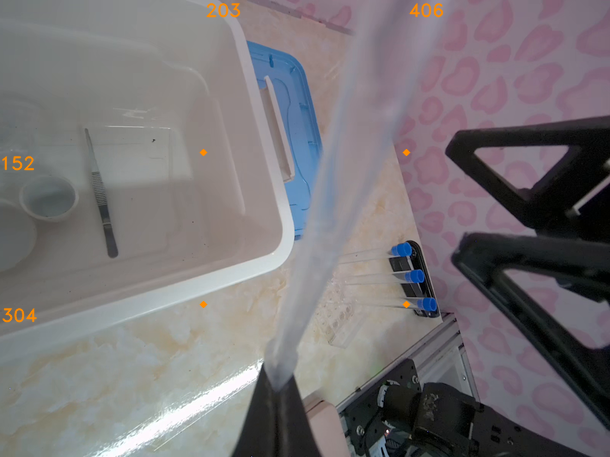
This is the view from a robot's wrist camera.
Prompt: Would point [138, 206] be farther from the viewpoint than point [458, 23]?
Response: No

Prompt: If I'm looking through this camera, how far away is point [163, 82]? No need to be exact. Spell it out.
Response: Twenty-six centimetres

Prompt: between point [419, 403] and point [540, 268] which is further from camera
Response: Point [419, 403]

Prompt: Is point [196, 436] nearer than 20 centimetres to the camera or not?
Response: No

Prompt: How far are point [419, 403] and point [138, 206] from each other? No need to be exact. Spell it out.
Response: Forty-nine centimetres

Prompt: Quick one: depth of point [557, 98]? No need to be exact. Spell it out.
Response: Fifty-two centimetres

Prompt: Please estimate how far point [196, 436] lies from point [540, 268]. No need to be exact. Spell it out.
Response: Thirty-seven centimetres

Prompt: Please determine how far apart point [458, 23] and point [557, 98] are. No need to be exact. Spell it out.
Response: Twenty-five centimetres

